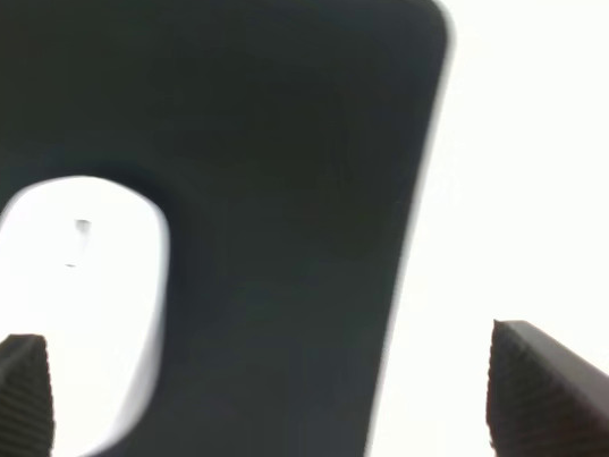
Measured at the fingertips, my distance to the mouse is 16.0 cm.
